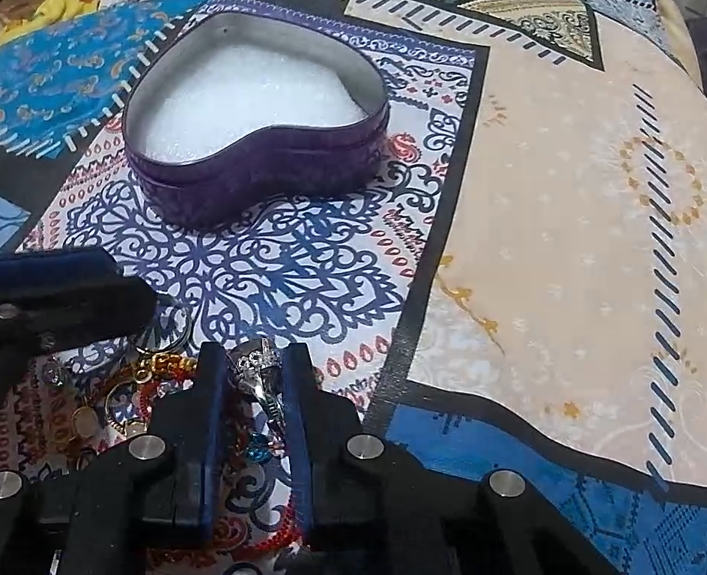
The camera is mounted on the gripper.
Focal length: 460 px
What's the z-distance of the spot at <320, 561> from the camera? 3.8 in
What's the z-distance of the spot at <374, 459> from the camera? 3.2 in
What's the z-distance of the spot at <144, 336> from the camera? 5.5 in
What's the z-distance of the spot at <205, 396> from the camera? 3.8 in
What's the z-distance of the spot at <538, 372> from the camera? 5.6 in
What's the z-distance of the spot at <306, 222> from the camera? 6.6 in
